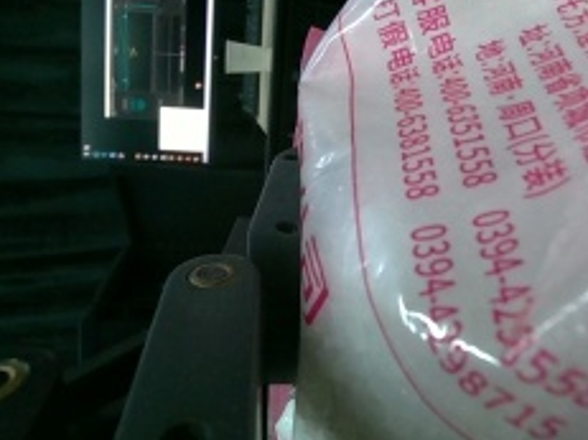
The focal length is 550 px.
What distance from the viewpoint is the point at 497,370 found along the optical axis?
6.4 centimetres

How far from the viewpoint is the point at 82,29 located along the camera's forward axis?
1.876 meters

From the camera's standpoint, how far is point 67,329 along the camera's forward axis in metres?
2.544

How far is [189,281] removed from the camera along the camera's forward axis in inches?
3.28

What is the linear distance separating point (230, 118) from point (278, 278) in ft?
6.199

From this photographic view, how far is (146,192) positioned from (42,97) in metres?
0.582

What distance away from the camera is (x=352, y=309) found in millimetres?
78

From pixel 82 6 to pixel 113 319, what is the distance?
103.5 cm

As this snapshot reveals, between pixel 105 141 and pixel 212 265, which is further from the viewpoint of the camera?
pixel 105 141

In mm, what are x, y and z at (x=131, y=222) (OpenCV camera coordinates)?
(-626, 7, 2260)

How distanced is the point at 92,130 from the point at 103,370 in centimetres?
201.2

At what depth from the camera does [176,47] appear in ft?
6.141

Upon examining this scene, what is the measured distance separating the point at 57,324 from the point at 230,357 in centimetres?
269.9

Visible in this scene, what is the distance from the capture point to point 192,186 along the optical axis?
2187 millimetres

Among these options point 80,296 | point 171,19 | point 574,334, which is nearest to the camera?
point 574,334

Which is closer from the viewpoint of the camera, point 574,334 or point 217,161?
point 574,334

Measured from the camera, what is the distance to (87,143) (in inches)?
77.51

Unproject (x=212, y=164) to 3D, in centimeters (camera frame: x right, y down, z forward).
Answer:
(-27.7, -19.7, 197.8)

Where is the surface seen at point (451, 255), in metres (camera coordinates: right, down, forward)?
(0.021, 0.005, 0.073)

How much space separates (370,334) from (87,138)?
6.677ft

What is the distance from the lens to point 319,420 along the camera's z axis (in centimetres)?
8.3

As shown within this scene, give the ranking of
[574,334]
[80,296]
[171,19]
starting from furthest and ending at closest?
[80,296], [171,19], [574,334]

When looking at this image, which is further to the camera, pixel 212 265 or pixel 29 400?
pixel 212 265
